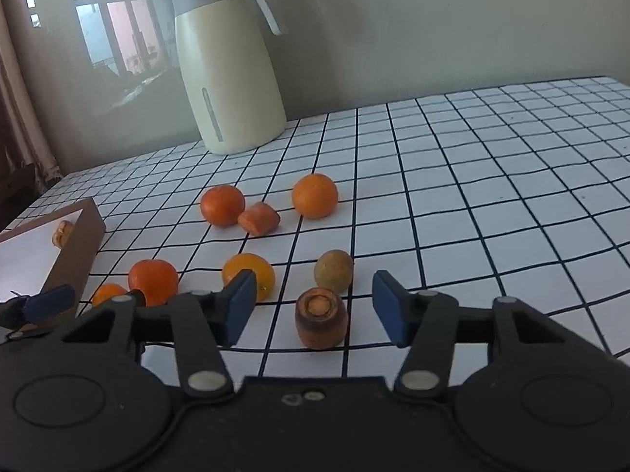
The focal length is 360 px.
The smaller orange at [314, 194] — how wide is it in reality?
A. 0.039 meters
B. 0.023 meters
A
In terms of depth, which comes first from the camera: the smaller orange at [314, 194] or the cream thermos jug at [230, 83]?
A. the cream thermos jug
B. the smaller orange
B
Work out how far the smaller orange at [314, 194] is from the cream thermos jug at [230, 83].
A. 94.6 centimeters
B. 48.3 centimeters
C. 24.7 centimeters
C
